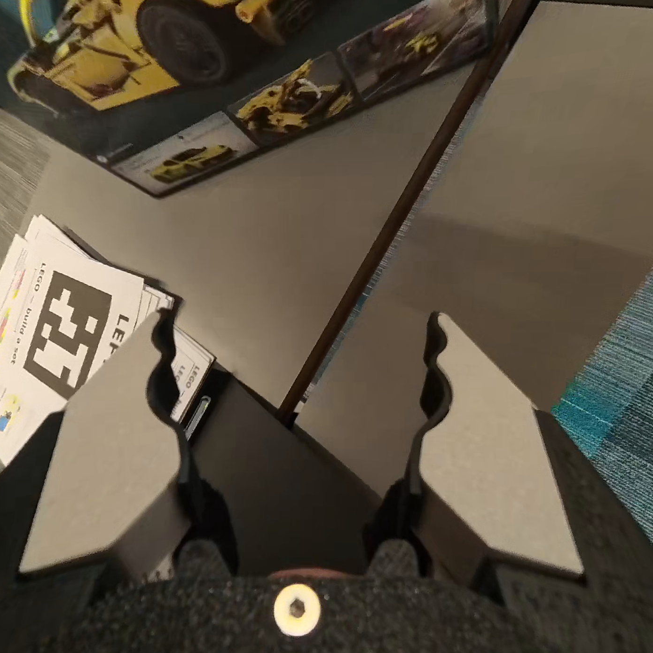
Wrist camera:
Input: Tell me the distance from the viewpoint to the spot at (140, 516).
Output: About 0.061 metres
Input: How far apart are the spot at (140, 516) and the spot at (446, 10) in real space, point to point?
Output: About 0.357 metres
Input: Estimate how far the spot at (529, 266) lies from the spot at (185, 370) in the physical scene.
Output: About 0.334 metres
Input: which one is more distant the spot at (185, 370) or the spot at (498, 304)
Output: The spot at (185, 370)
